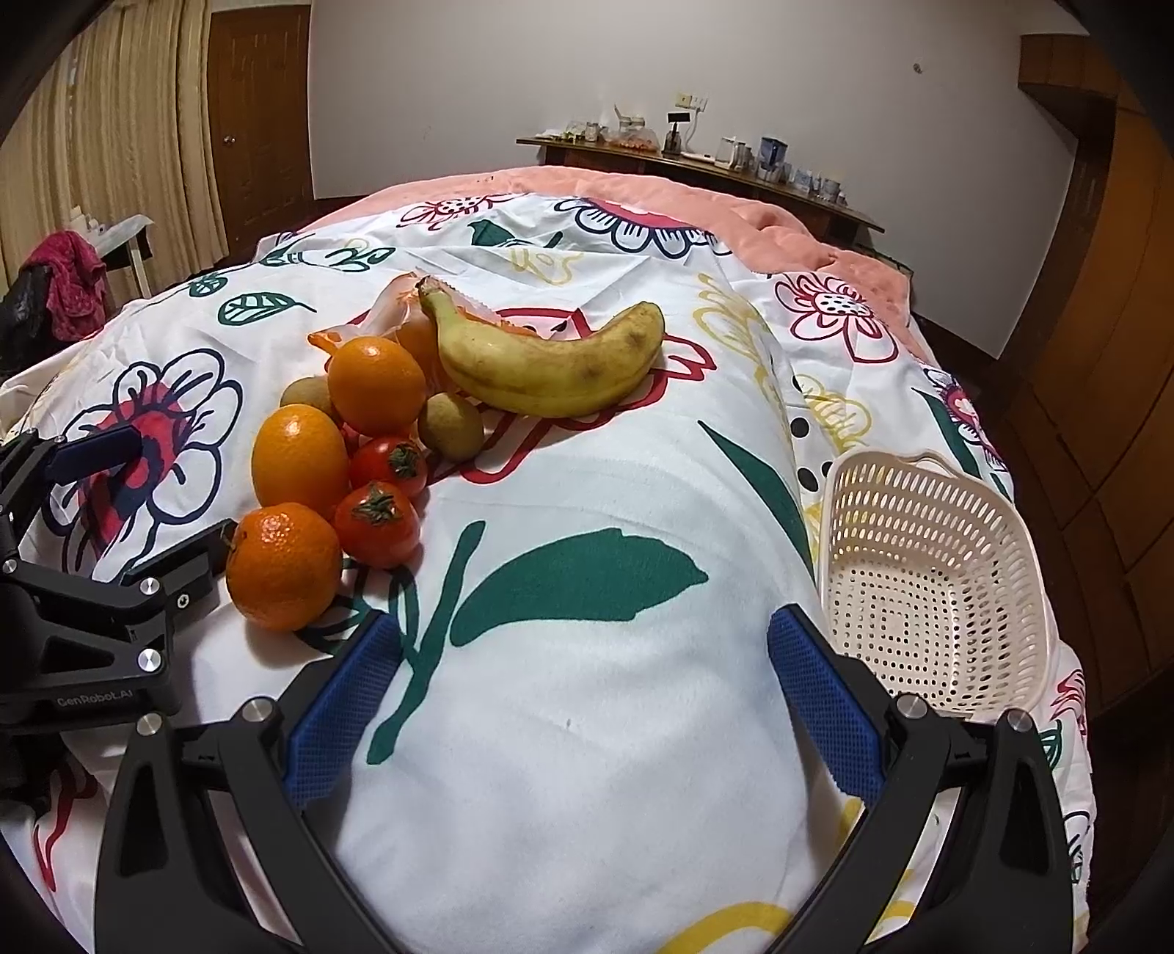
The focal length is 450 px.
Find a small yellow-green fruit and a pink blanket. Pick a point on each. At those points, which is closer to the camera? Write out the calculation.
Small yellow-green fruit: at (450, 422), depth ≈ 16.7 cm
Pink blanket: at (764, 236), depth ≈ 67.4 cm
Depths: 16.7 < 67.4
Answer: small yellow-green fruit
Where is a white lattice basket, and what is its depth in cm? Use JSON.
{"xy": [931, 584], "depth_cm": 24.9}
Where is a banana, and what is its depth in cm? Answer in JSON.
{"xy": [511, 372], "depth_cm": 16.1}
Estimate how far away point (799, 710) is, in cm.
8.6
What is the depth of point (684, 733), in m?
0.082
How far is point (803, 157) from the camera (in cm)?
190.5
